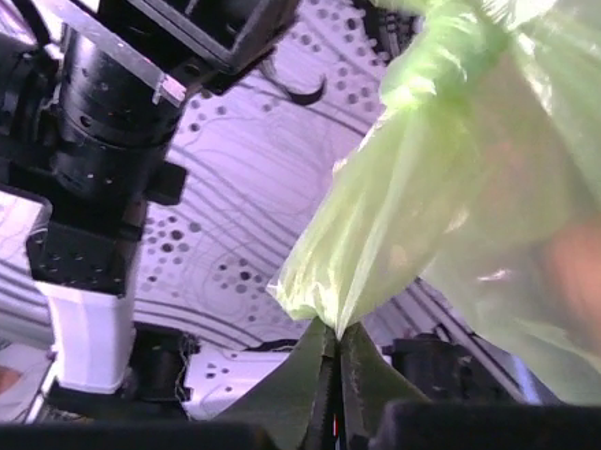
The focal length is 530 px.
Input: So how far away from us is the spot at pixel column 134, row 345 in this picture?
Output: 466 mm
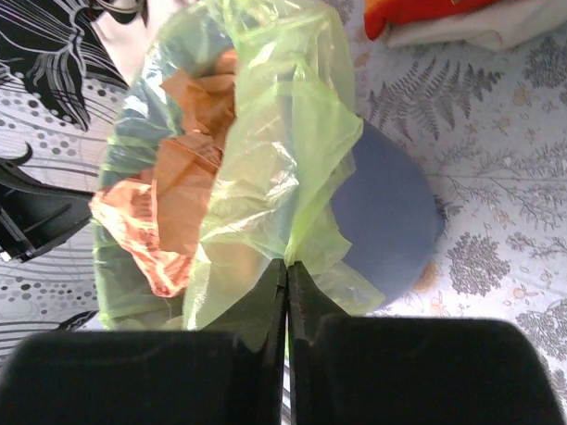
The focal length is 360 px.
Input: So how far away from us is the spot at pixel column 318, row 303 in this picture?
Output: 94 mm
